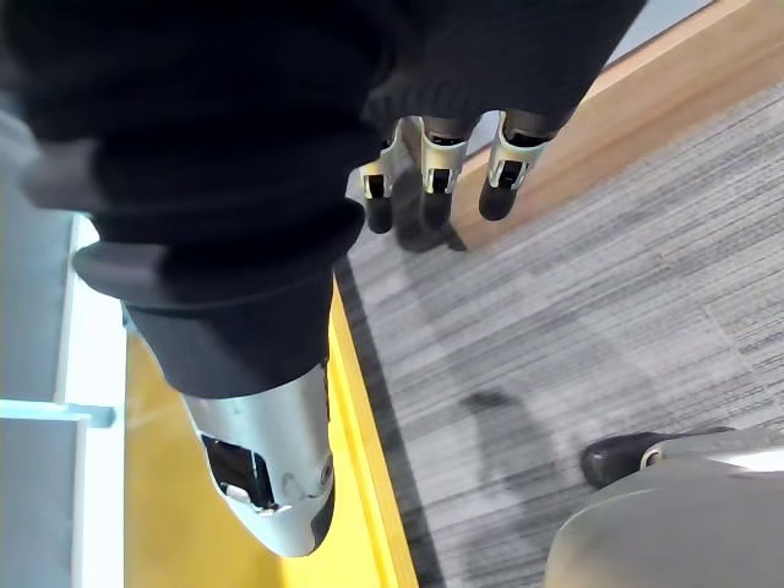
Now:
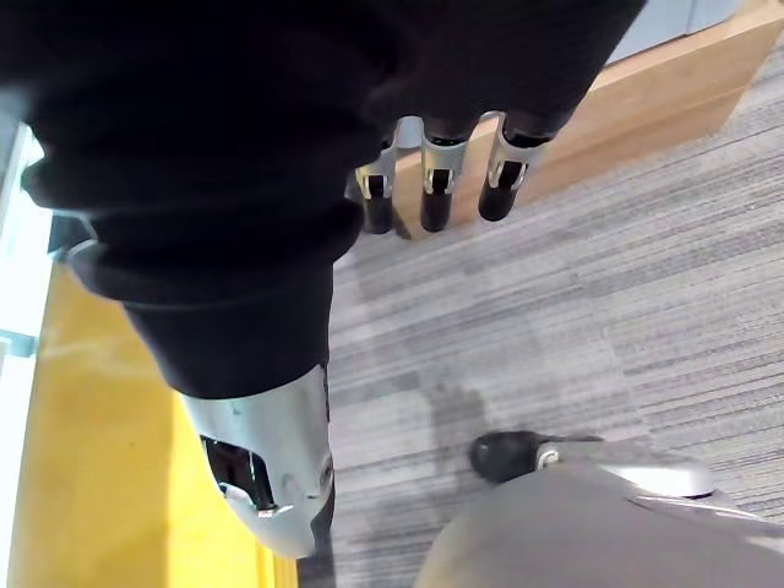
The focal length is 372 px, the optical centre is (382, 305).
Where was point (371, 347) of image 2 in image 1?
[446, 367]
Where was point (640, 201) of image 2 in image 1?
[712, 166]
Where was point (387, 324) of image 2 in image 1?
[458, 340]
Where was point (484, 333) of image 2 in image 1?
[568, 334]
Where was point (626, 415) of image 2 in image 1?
[754, 398]
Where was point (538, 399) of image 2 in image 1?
[647, 396]
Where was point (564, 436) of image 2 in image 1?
[685, 432]
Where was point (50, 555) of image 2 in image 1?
out of view
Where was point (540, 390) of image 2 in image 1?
[647, 385]
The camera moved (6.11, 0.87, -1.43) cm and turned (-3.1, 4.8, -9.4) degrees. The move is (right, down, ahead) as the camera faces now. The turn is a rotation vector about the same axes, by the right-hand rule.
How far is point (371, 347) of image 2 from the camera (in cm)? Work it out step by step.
Same point in image 1: (446, 367)
Lens distortion: small
Corrected for the turn = (446, 367) rotated by (3.1, -4.8, 9.4) degrees = (405, 353)
Disparity in x = 405 − 371 = 34 px
Pixels from centre = 405 − 382 = 23 px
Depth = (focal length × move right − pixels from centre × move ahead) ÷ disparity = (372 × 6.11 − 23 × (-1.43)) ÷ 34 = (2272.92 − (-32.89)) ÷ 34 = 2305.81 ÷ 34 = 67.8 cm
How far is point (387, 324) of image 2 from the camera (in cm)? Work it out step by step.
Same point in image 1: (458, 340)
Lens distortion: small
Corrected for the turn = (458, 340) rotated by (3.1, -4.8, 9.4) degrees = (421, 329)
Disparity in x = 421 − 387 = 34 px
Pixels from centre = 421 − 382 = 39 px
Depth = (focal length × move right − pixels from centre × move ahead) ÷ disparity = (372 × 6.11 − 39 × (-1.43)) ÷ 34 = (2272.92 − (-55.77)) ÷ 34 = 2328.69 ÷ 34 = 68.5 cm
